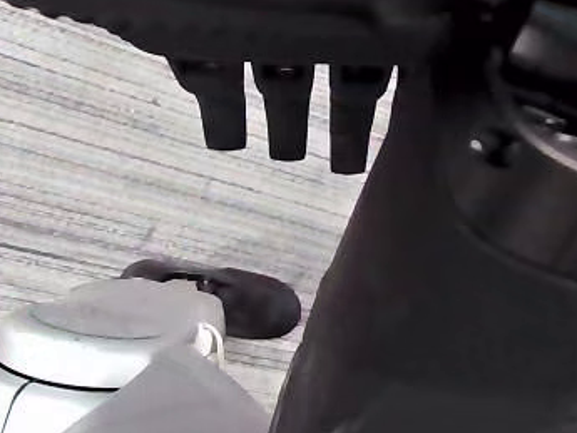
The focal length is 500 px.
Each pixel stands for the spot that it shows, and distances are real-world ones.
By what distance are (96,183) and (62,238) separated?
6.8cm

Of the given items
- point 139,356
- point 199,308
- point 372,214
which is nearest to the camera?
point 372,214

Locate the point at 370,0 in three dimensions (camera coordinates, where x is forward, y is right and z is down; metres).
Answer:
(0.054, 0.009, -0.024)

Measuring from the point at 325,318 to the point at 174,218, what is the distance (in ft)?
1.766

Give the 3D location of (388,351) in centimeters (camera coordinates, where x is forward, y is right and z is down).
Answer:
(7.3, 1.5, 1.9)

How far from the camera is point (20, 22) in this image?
22.84 inches

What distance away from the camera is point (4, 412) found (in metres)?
0.224

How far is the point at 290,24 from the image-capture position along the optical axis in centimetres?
6.1

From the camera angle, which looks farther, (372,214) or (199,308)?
(199,308)

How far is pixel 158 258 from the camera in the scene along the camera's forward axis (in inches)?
23.74

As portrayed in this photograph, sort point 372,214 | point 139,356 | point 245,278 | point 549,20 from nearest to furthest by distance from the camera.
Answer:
1. point 549,20
2. point 372,214
3. point 139,356
4. point 245,278

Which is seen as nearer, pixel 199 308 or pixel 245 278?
pixel 199 308

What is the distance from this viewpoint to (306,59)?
0.221ft

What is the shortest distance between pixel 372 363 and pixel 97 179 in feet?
1.861

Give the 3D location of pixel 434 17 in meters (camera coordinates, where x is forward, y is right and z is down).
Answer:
(0.056, 0.017, -0.023)

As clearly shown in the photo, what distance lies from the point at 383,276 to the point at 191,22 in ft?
0.138

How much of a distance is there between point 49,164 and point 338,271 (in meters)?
0.577

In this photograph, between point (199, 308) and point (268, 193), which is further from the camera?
point (268, 193)

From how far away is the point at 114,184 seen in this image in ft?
1.954

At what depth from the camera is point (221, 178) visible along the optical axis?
61.1cm

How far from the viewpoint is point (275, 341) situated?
0.592 metres

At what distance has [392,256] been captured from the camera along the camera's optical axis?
69mm

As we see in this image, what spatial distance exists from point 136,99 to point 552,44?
59.6 centimetres
